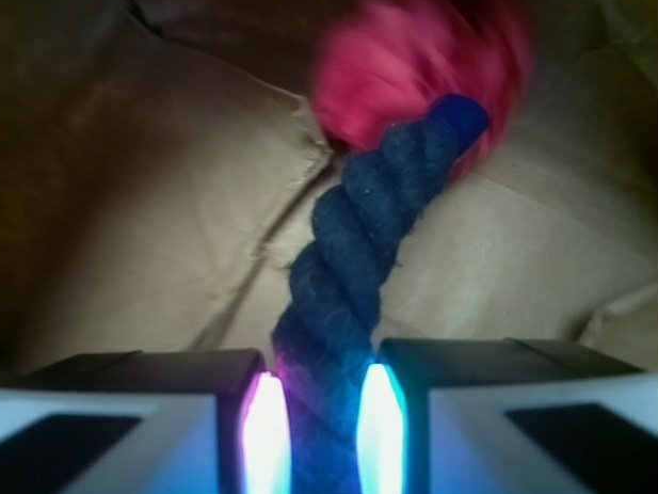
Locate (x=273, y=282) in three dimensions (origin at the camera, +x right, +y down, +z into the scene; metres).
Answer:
(-0.019, 0.012, 0.124)

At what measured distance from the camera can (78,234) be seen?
0.428ft

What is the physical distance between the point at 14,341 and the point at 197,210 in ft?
0.311

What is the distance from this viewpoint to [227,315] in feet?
0.400

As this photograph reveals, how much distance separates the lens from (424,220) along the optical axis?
4.99 inches

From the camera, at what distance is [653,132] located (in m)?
0.127

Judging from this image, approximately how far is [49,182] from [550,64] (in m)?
0.205

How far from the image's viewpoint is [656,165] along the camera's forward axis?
0.412 ft

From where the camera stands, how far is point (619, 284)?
0.396ft

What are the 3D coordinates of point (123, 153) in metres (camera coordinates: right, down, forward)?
(-0.082, -0.037, 0.133)

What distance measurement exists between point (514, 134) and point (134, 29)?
15.6 centimetres

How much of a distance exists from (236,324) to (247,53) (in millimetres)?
104

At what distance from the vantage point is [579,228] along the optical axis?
12.4cm

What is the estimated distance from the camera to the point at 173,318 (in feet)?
0.404

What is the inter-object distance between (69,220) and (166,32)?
3.38 inches

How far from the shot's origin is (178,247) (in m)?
0.127

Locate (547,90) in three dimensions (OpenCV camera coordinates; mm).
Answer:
(83, -59, 131)

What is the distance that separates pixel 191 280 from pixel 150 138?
0.059 metres
